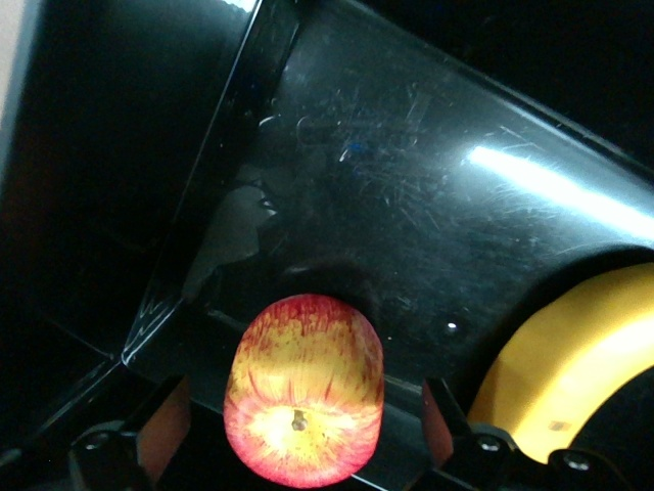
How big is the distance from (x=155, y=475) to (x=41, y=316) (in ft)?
0.22

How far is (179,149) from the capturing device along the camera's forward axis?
0.554ft

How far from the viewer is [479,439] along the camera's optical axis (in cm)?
10.7

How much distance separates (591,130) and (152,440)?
0.20m

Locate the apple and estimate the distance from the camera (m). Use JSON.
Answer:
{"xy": [304, 400], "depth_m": 0.142}

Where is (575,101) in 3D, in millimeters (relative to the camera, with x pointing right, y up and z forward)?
(103, 62, 164)

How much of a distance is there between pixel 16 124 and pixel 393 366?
7.26 inches

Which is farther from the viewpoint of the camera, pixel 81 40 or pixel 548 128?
pixel 548 128

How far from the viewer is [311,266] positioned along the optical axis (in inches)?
7.84

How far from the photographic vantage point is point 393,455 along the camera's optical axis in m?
0.23

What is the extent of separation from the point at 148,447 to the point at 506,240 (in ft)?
0.55

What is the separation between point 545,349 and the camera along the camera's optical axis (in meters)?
0.17

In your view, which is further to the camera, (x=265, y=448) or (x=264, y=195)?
(x=264, y=195)

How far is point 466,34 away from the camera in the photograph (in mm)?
161

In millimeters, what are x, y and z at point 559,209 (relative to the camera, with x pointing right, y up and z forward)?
(105, 19, 180)

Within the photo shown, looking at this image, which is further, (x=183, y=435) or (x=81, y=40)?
(x=183, y=435)

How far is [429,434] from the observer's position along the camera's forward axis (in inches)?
5.40

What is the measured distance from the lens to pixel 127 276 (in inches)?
7.24
